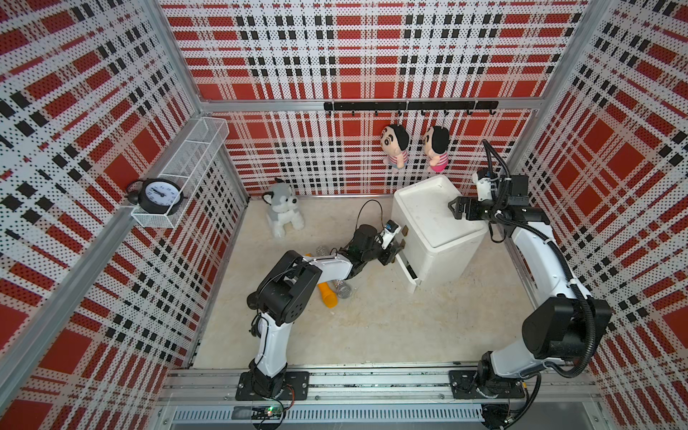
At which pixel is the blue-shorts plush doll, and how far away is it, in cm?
(395, 139), 93.0 cm
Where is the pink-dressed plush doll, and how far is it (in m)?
(435, 141), 0.937 m
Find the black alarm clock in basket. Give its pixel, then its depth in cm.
(159, 195), 64.9 cm
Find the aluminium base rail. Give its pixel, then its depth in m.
(339, 395), 0.740 m
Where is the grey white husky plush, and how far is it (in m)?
(281, 214), 1.027 m
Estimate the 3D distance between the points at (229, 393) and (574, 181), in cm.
120.1
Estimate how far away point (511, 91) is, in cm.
90.2
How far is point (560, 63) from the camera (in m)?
0.822
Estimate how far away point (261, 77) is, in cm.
85.9
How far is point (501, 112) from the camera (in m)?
0.962
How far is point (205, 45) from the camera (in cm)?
78.7
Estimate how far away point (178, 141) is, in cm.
80.2
